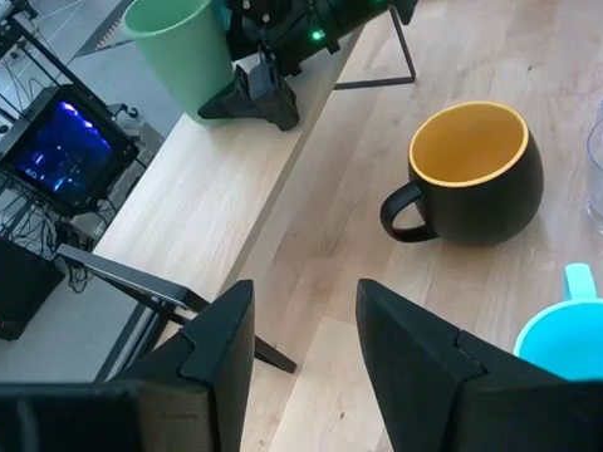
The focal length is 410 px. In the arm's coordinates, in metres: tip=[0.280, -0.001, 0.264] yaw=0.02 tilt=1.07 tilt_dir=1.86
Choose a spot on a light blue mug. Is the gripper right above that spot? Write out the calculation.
Light blue mug: at (594, 338)
Going straight down, the gripper lands: below the picture
Gap right in the picture: about 0.111 m
Gap up in the picture: about 0.051 m
Picture right, in the arm's axes = (cos(yaw), sin(yaw)) = (cos(0.02), sin(0.02)) = (1.000, 0.020)
Picture up, in the arm's axes = (-sin(yaw), cos(yaw)) = (-0.020, 1.000)
Move = gap right * picture right + gap up * picture up = 0.111 * (1.000, 0.020) + 0.051 * (-0.020, 1.000) = (0.110, 0.053) m
Goal = tip + move = (0.280, -0.001) + (0.110, 0.053) = (0.390, 0.052) m
Length of the move = sqrt(0.110^2 + 0.053^2) = 0.122 m
Lined up (within 0.02 m)? 0.122 >= 0.02, so no
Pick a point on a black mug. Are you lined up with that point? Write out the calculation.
Black mug: at (474, 187)
Going straight down, the gripper lands: below the picture
Gap right in the picture: about 0.073 m
Gap up in the picture: about 0.156 m
Picture right, in the arm's axes = (cos(yaw), sin(yaw)) = (cos(0.02), sin(0.02)) = (1.000, 0.020)
Picture up, in the arm's axes = (-sin(yaw), cos(yaw)) = (-0.020, 1.000)
Move = gap right * picture right + gap up * picture up = 0.073 * (1.000, 0.020) + 0.156 * (-0.020, 1.000) = (0.070, 0.157) m
Goal = tip + move = (0.280, -0.001) + (0.070, 0.157) = (0.350, 0.156) m
Length of the move = sqrt(0.070^2 + 0.157^2) = 0.172 m
Lined up (within 0.02 m)? 0.172 >= 0.02, so no
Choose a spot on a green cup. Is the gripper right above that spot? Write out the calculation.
Green cup: at (175, 29)
Going straight down, the gripper lands: below the picture
Gap right in the picture: about -0.108 m
Gap up in the picture: about 0.286 m
Picture right, in the arm's axes = (cos(yaw), sin(yaw)) = (cos(0.02), sin(0.02)) = (1.000, 0.020)
Picture up, in the arm's axes = (-sin(yaw), cos(yaw)) = (-0.020, 1.000)
Move = gap right * picture right + gap up * picture up = -0.108 * (1.000, 0.020) + 0.286 * (-0.020, 1.000) = (-0.114, 0.284) m
Goal = tip + move = (0.280, -0.001) + (-0.114, 0.284) = (0.166, 0.283) m
Length of the move = sqrt((-0.114)^2 + 0.284^2) = 0.306 m
Lined up (within 0.02 m)? 0.306 >= 0.02, so no
